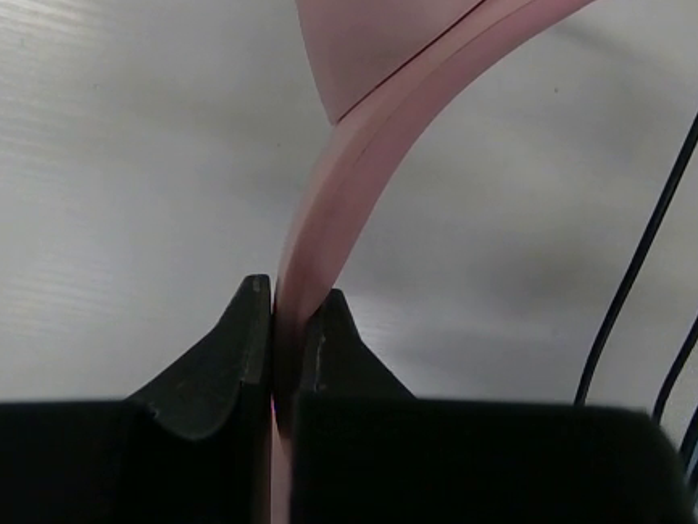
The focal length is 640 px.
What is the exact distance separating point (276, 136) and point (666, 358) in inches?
11.50

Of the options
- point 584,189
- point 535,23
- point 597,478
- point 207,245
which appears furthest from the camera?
point 584,189

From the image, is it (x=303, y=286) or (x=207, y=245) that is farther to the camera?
(x=207, y=245)

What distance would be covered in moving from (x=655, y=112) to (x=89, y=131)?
284mm

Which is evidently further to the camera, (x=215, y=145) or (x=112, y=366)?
(x=112, y=366)

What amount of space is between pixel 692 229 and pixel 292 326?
32.9cm

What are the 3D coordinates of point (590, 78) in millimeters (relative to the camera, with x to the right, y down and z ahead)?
(121, -93, 317)

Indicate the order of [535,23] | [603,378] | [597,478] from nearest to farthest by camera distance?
[597,478], [535,23], [603,378]

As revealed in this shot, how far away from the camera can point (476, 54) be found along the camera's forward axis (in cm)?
11.0

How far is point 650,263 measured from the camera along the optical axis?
1.233ft

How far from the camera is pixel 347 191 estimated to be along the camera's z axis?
119 millimetres

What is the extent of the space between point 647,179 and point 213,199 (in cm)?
23.7

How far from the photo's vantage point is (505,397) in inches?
14.81

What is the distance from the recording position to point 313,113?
0.28m

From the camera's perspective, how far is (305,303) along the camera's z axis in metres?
0.13

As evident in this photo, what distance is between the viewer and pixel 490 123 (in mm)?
308

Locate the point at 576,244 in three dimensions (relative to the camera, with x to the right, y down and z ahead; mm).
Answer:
(125, -10, 353)

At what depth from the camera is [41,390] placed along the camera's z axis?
28.3 cm

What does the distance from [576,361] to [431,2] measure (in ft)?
1.04

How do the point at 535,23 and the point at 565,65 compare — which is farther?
the point at 565,65

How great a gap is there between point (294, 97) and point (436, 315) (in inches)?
5.45

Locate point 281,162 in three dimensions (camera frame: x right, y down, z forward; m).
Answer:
(-0.030, -0.045, 0.280)

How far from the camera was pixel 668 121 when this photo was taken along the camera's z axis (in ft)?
1.12
